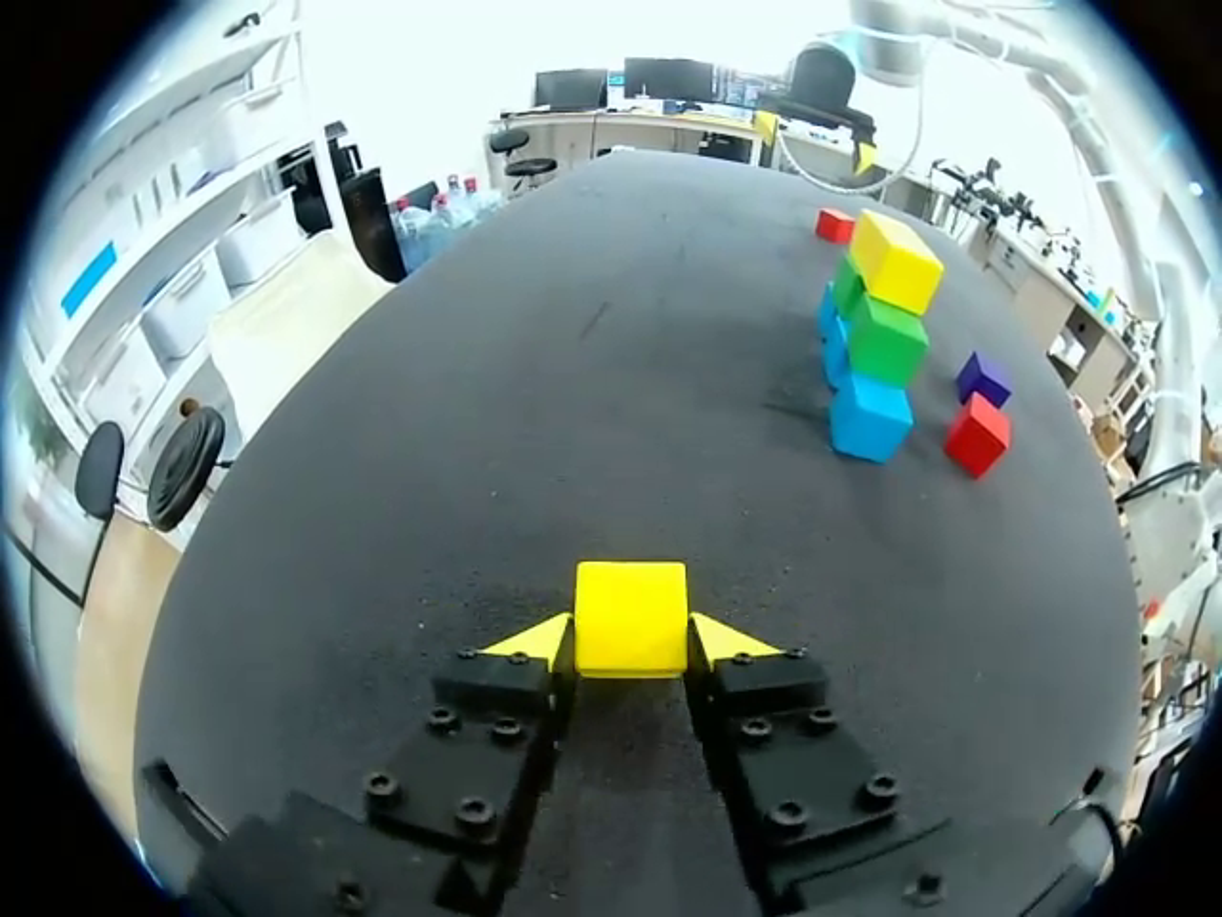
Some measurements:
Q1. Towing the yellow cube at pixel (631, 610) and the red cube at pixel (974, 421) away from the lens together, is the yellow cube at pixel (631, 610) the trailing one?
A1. Yes.

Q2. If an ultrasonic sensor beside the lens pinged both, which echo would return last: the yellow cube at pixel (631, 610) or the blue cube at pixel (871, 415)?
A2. The blue cube.

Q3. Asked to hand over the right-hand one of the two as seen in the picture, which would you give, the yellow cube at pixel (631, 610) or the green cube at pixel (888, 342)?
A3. The green cube.

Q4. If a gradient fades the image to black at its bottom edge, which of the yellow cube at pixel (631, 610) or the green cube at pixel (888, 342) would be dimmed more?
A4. The yellow cube.

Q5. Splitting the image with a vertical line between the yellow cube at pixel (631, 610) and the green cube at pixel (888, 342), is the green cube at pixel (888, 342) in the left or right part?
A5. Right.

